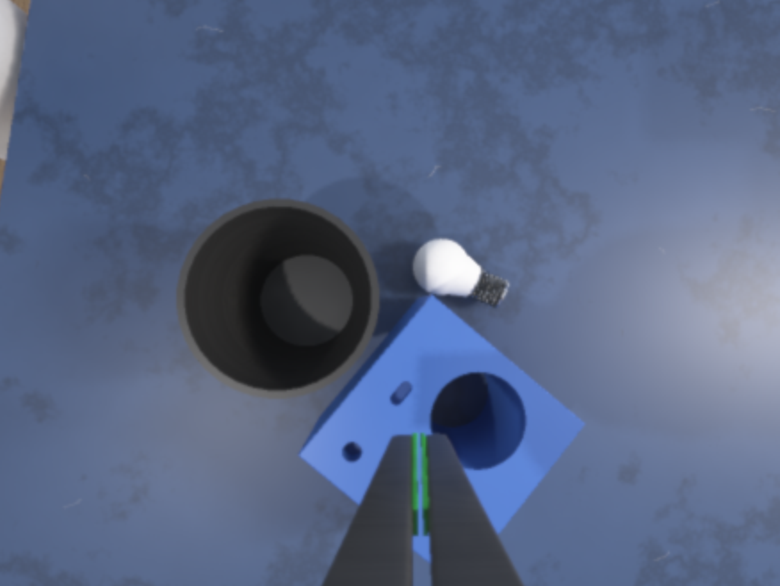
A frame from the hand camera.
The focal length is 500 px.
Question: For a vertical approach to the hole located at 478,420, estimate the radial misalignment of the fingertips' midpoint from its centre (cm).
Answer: 3

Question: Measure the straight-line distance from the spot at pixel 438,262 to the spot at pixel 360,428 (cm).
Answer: 9

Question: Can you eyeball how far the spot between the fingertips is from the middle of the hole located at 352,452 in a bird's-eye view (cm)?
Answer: 3

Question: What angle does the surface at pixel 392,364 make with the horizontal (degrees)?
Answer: 1

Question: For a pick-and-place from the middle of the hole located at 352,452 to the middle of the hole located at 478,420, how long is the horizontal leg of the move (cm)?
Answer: 5

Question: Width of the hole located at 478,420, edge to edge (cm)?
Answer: 4

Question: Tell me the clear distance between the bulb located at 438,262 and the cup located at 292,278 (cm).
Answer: 3

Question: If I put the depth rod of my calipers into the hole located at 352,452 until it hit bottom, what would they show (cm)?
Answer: 1

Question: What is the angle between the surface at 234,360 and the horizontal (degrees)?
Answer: 81

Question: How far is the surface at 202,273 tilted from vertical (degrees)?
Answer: 9

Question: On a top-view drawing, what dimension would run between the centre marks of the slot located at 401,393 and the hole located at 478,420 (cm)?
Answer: 3

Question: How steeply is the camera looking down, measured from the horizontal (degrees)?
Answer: 88

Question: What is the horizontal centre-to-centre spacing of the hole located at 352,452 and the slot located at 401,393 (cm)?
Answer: 3

